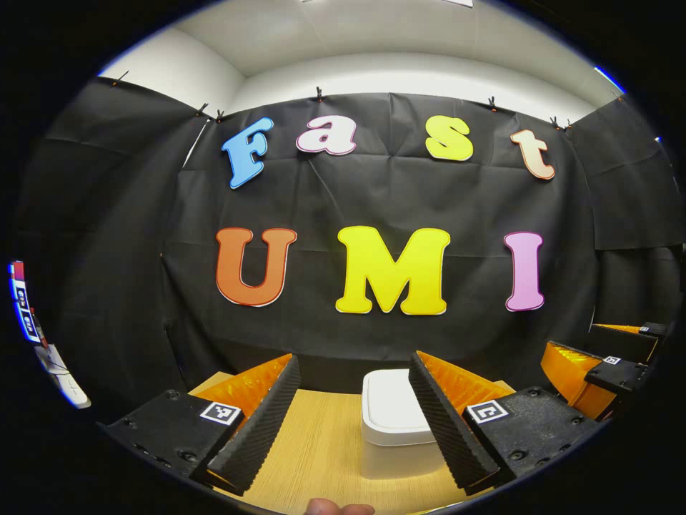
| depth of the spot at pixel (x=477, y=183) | 0.650 meters |
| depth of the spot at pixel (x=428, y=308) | 0.633 meters |
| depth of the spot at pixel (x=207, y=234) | 0.702 meters |
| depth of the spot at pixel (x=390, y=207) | 0.667 meters |
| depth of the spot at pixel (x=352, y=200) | 0.683 meters |
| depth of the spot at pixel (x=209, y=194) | 0.728 meters |
